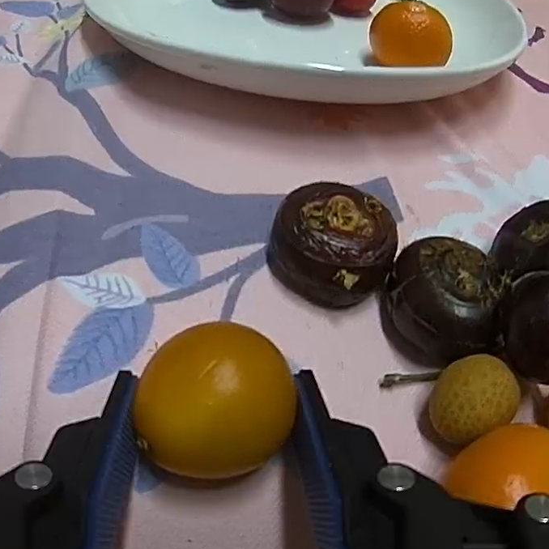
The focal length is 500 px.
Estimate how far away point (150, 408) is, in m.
0.103
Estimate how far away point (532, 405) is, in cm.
11.9
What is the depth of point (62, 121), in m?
0.209
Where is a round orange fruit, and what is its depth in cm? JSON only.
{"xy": [214, 399], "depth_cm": 10.0}
